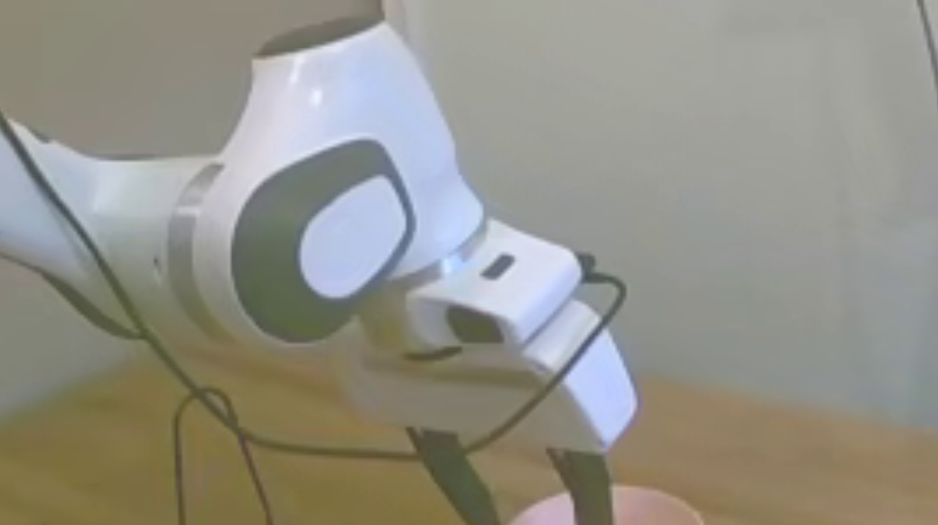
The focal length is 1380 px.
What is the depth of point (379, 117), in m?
0.69
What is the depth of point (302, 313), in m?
0.63
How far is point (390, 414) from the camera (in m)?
0.82
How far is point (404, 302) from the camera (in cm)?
72.0
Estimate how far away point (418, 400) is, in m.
0.80
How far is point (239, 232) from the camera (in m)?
0.62
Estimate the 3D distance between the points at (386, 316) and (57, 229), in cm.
17.3
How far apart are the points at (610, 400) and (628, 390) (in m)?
0.01
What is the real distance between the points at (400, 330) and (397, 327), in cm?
0.3
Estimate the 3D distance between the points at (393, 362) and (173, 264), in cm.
19.1
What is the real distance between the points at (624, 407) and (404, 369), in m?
0.14
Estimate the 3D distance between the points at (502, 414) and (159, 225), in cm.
22.2
